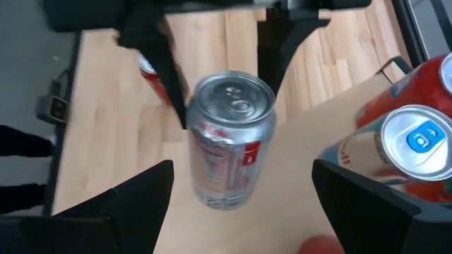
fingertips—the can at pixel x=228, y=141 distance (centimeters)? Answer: 3.3
